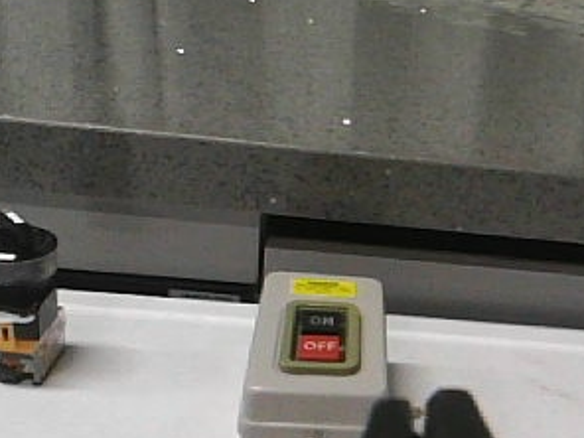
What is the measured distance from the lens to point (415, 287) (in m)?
0.543

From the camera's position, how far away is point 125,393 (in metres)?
0.463

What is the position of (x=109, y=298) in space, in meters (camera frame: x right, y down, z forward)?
(-0.097, 0.043, 0.545)

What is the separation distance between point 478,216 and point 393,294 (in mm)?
72

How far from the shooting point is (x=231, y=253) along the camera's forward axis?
1.783ft

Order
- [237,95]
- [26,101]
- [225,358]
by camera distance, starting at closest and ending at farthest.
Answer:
[225,358] < [26,101] < [237,95]

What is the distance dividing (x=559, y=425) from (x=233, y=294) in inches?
7.74

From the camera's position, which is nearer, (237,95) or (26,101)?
(26,101)

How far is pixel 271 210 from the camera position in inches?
20.32

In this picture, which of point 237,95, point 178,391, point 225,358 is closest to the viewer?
point 178,391

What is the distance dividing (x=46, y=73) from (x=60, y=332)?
7.02 inches

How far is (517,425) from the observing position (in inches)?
17.89

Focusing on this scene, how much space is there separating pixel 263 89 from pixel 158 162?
0.111 m

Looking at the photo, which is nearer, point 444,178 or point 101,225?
point 444,178

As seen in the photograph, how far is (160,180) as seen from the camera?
0.514m

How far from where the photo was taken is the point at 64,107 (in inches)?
20.96

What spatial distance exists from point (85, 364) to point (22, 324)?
0.046 meters

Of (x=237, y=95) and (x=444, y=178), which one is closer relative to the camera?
(x=444, y=178)

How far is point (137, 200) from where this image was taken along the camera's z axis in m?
0.520

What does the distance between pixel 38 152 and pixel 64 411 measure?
0.453 ft

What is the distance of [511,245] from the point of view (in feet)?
1.765

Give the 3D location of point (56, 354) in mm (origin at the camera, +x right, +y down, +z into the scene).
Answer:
(-110, 63, 478)

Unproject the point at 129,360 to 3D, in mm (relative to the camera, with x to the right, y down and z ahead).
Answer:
(-78, 68, 488)
